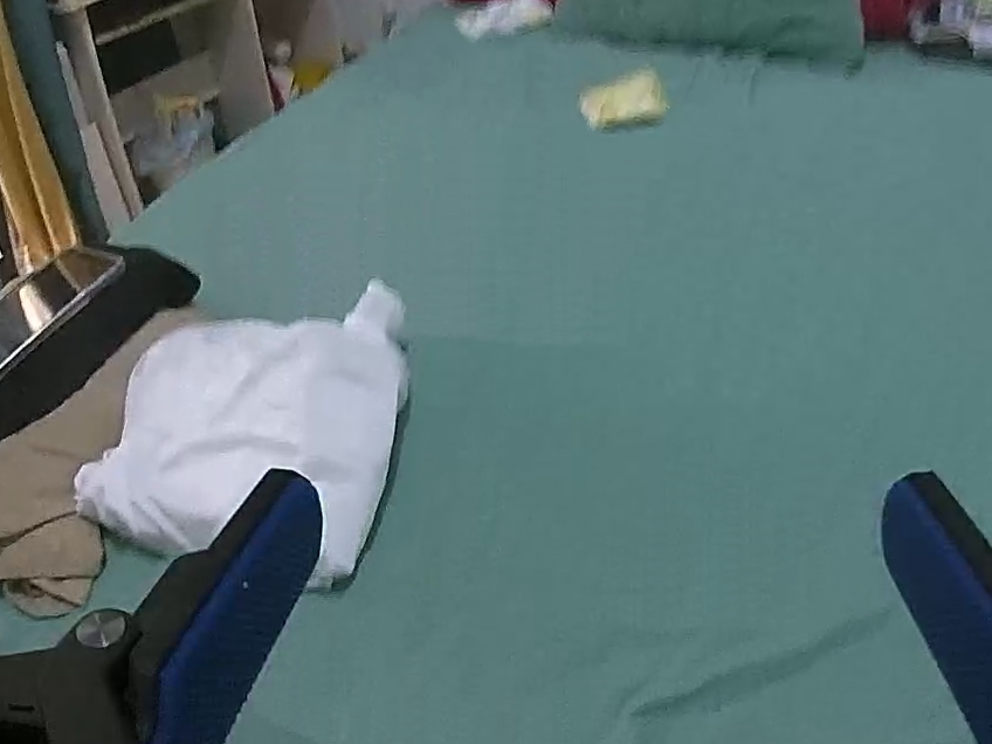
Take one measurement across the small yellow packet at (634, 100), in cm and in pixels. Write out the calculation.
Actual size ≈ 11.4 cm
Edges: (585, 117), (662, 91)
Size in the image = √((662 - 585)² + (117 - 91)²) = 81 px
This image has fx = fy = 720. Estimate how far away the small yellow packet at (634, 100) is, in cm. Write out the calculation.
Depth = focal length × actual size / size in the image = 720 × 11.4 / 81 = 101.3 cm
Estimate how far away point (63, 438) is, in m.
0.438
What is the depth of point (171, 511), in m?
0.403
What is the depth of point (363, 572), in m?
0.415
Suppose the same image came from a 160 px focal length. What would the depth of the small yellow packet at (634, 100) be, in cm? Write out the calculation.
Depth = focal length × actual size / size in the image = 160 × 11.4 / 81 = 22.5 cm
